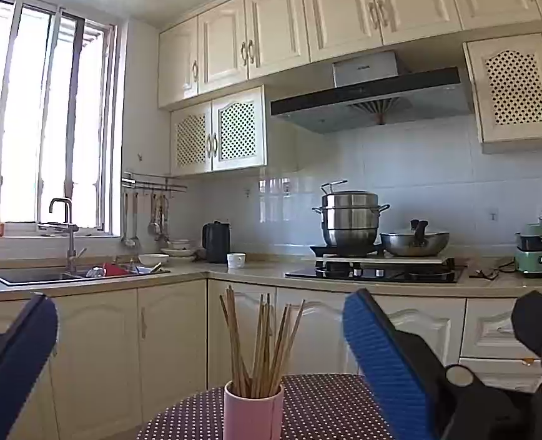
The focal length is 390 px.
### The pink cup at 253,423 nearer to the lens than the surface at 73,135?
Yep

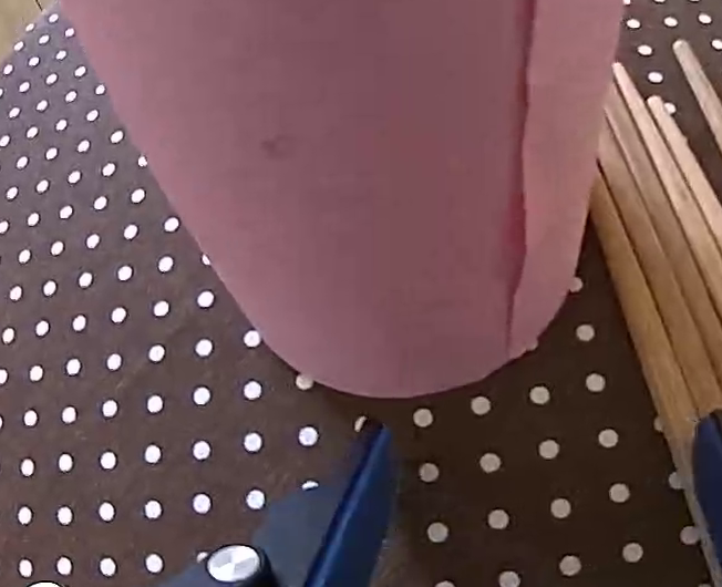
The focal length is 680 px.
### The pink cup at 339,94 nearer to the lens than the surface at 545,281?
Yep

